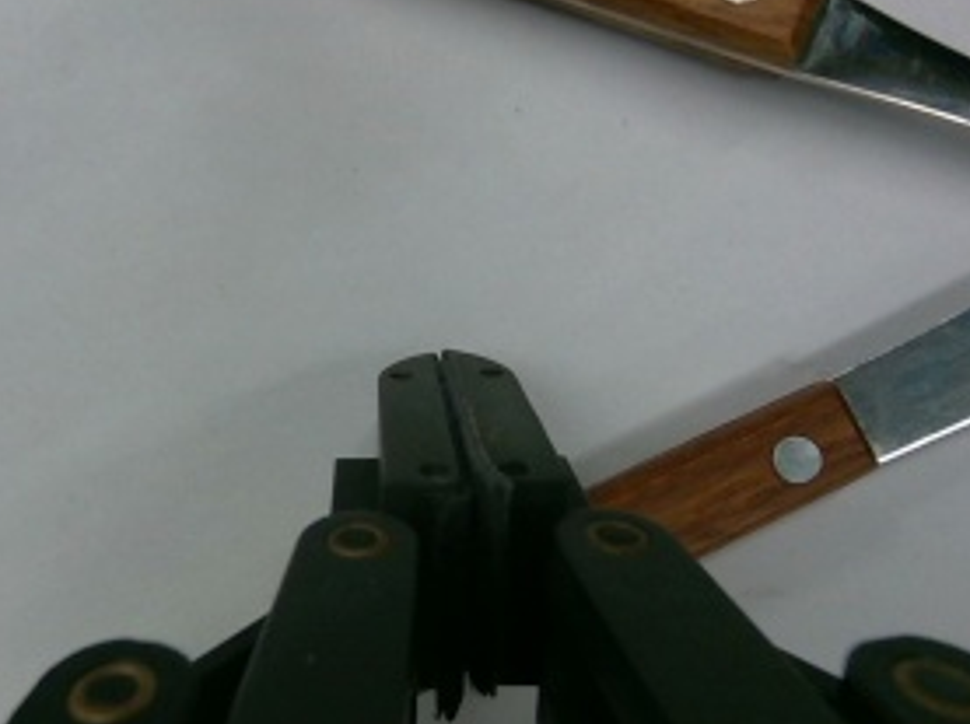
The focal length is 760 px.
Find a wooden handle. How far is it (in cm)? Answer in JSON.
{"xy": [709, 491], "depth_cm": 10.4}
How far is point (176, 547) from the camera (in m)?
0.116
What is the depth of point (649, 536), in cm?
7.0
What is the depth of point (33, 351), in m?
0.120
